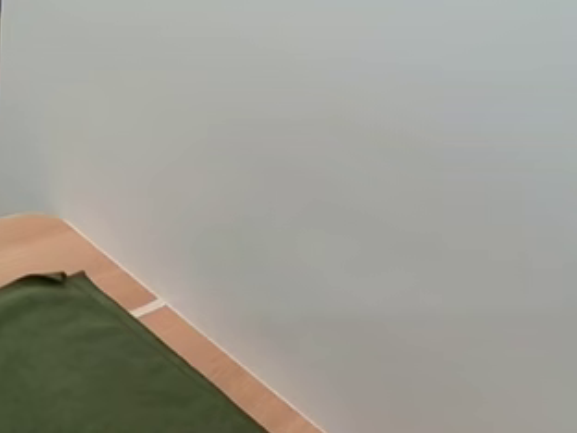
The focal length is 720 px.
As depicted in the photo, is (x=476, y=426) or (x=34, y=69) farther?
(x=34, y=69)

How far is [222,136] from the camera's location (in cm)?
68.4

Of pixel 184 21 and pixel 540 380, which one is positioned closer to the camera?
pixel 540 380

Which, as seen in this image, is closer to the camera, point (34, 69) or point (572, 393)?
point (572, 393)

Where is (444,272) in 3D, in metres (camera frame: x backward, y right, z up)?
(-0.578, 0.122, -0.045)

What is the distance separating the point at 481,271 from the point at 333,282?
0.451ft

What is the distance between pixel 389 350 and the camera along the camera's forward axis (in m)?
0.626

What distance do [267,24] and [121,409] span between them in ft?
1.180

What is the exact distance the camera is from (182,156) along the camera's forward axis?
72.3 centimetres

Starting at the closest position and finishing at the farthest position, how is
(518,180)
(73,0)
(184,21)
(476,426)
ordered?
1. (518,180)
2. (476,426)
3. (184,21)
4. (73,0)

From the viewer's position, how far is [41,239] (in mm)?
815

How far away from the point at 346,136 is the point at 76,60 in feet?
1.147

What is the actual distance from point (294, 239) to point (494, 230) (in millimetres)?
185

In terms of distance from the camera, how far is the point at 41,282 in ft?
2.427

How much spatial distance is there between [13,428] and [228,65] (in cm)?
36.9

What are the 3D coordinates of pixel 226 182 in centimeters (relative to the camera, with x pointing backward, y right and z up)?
(-69.4, -6.1, 3.2)

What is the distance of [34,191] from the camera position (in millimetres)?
892

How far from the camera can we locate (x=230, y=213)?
0.702 metres

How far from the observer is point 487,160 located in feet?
1.766

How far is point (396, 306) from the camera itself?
0.612 meters

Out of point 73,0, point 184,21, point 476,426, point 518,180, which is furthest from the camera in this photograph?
point 73,0

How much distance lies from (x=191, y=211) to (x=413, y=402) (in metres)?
0.288

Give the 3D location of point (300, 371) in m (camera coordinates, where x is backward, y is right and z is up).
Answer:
(-0.692, 0.011, -0.150)
